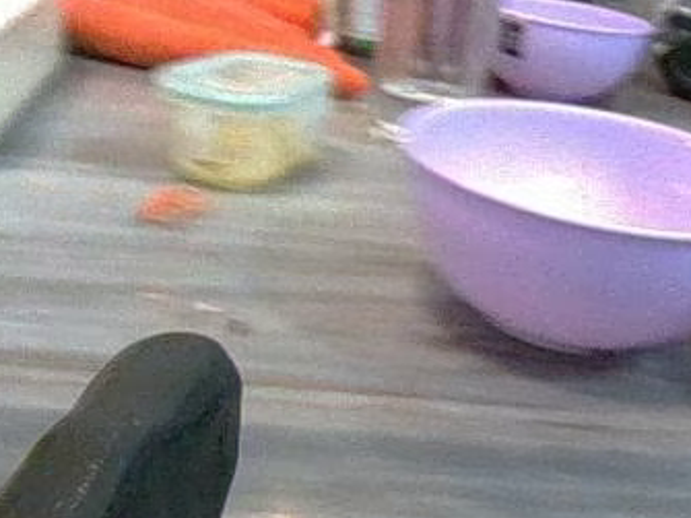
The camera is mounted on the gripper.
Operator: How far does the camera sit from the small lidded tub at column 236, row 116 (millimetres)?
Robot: From the lens, the small lidded tub at column 236, row 116 is about 387 millimetres away.
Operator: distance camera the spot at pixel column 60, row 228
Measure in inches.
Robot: The estimated depth of the spot at pixel column 60, row 228 from the camera is 13.9 inches.
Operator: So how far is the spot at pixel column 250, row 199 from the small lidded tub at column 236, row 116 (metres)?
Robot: Going straight from the spot at pixel column 250, row 199 to the small lidded tub at column 236, row 116 covers 0.037 metres.
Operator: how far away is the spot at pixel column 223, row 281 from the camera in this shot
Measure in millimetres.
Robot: In this image, the depth of the spot at pixel column 223, row 281 is roughly 323 millimetres.
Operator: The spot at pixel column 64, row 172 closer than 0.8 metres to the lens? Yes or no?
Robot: yes
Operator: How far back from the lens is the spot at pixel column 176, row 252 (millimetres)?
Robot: Looking through the camera, the spot at pixel column 176, row 252 is about 341 millimetres away.
